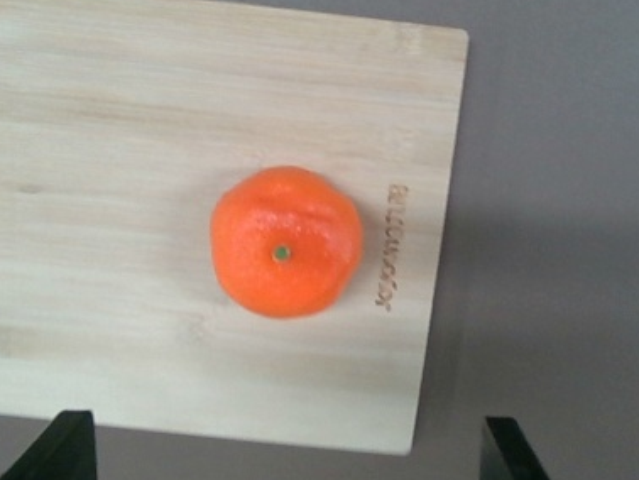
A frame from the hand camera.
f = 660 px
Seen from the wrist camera, the orange is offset from the fingertips by 1.0cm to the left.
The gripper's remaining advance to be level with the orange is 14.0cm.
The gripper's vertical error to the orange, expressed in its own frame, is 4.0cm up.
